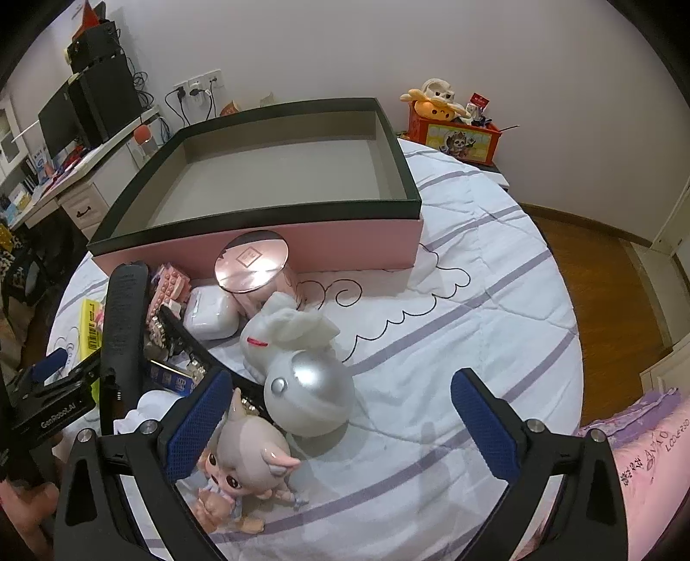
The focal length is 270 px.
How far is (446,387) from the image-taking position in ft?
0.461

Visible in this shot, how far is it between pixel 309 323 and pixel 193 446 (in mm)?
78

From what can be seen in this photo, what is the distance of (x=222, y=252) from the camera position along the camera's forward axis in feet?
0.484

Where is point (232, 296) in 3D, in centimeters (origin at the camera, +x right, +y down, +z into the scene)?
(-6.0, 0.0, 14.0)

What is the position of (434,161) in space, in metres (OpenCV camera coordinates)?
(0.109, -0.157, 0.267)

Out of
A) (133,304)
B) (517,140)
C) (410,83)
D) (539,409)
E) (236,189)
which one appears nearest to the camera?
(539,409)

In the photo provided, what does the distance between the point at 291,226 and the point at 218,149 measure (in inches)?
10.63

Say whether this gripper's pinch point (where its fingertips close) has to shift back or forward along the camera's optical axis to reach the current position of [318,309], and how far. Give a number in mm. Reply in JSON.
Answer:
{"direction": "forward", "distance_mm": 47}

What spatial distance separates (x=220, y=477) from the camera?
0.296 ft

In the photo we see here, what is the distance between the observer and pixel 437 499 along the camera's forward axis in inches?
4.12

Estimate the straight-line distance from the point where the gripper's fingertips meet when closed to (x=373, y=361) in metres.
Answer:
0.031

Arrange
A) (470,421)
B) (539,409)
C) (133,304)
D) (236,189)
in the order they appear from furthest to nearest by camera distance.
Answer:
1. (236,189)
2. (133,304)
3. (539,409)
4. (470,421)

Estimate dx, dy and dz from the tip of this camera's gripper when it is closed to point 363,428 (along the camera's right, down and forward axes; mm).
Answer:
(11, 35, 3)

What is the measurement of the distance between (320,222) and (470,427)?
13.2 centimetres

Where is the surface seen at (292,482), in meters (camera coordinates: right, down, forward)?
(-0.026, 0.100, 0.117)

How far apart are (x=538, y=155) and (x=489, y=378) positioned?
4.726 feet

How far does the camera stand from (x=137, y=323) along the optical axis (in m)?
0.142

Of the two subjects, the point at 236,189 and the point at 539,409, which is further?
the point at 236,189

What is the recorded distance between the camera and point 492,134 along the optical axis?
0.721 metres

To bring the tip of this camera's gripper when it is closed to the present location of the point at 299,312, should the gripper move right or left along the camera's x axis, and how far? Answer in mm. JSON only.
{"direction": "left", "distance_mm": 21}

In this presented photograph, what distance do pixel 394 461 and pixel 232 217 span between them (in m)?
0.169

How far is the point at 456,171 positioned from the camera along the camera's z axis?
0.256 m

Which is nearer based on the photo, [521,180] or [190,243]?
[190,243]

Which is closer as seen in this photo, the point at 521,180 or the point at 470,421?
the point at 470,421

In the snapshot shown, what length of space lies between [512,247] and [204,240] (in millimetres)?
244

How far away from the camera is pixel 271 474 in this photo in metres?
0.092

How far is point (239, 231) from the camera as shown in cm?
15.6
